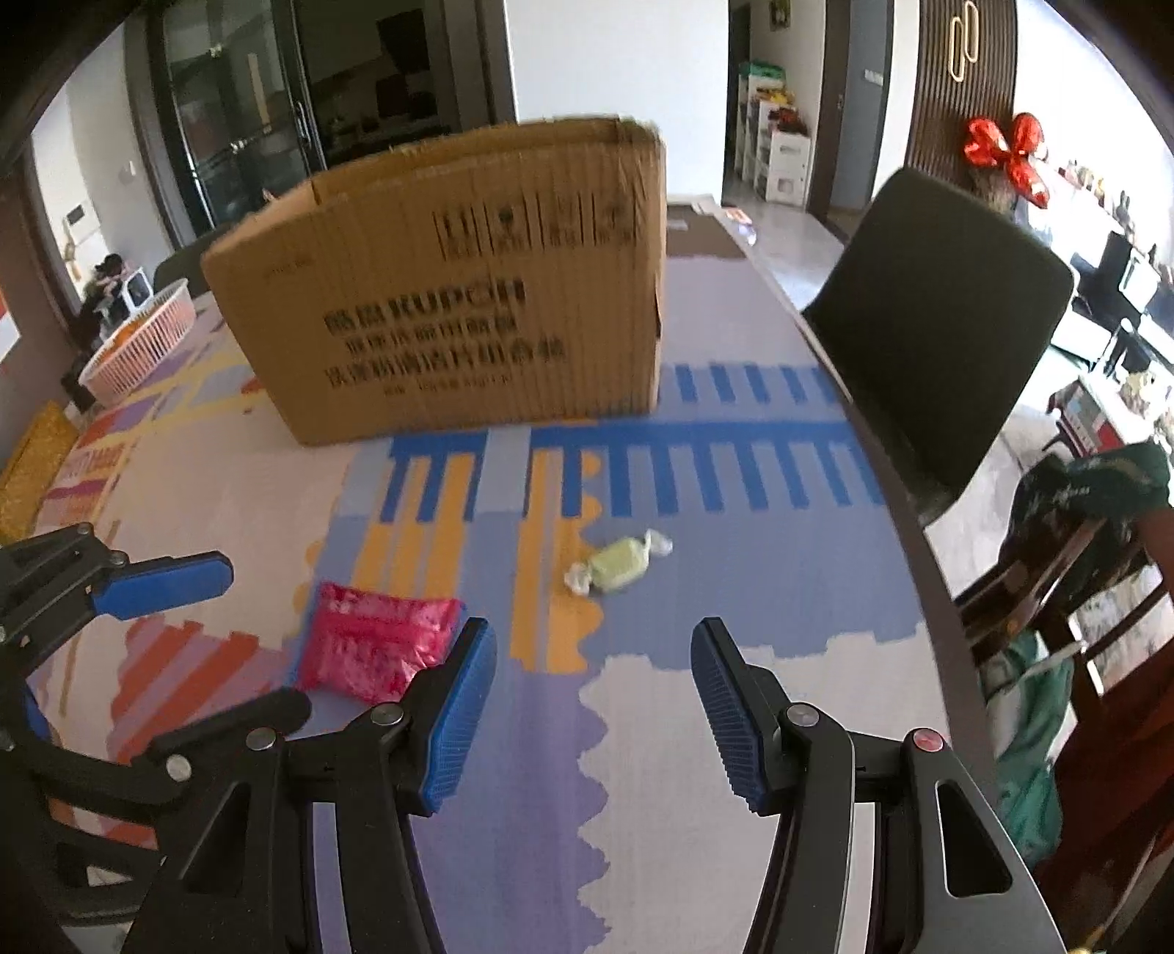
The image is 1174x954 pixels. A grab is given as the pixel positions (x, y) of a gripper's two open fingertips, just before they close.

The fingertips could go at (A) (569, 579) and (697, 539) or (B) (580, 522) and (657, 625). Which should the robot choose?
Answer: B

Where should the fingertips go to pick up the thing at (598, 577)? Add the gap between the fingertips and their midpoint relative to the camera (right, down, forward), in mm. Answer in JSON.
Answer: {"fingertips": [[600, 534], [644, 602]], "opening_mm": 39, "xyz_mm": [12, 27, 198]}

